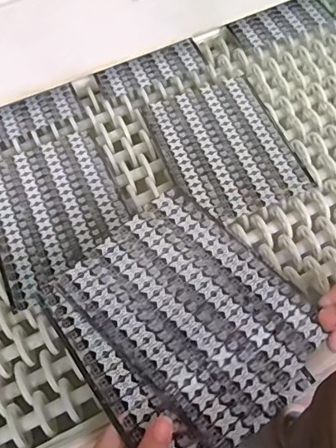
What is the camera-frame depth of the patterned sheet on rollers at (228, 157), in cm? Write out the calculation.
Edge pixels: (192, 89), (253, 212)
Real size across the line of sight ~ 16.2 cm
Apparent size = sqrt((253 - 192)**2 + (212 - 89)**2) = 137 px
Focal length ~ 480 px
Depth = focal length * real size / apparent size = 480 * 16.2 / 137 = 56.8 cm
